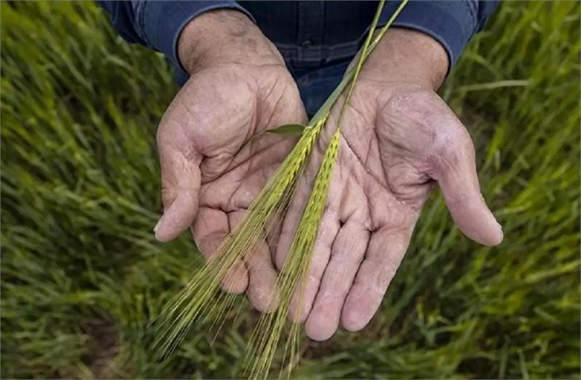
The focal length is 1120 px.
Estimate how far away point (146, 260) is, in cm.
97.7
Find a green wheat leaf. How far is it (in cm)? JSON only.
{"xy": [289, 129], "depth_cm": 72.9}
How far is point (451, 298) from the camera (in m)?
0.940
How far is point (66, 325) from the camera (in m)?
0.973
